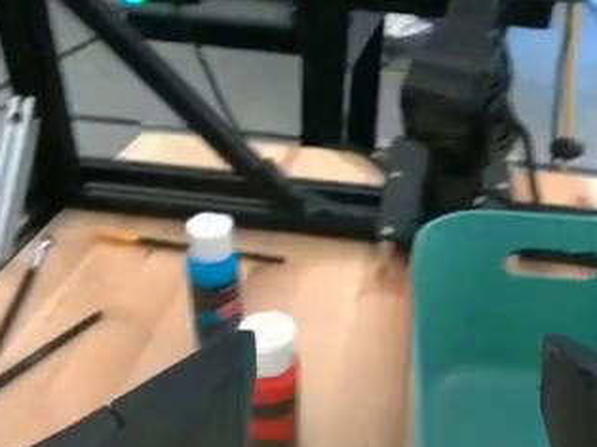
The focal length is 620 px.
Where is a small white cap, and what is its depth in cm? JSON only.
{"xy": [270, 326], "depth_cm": 30.8}
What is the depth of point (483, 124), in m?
0.47
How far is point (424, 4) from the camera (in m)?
0.92
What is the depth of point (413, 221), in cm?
54.0
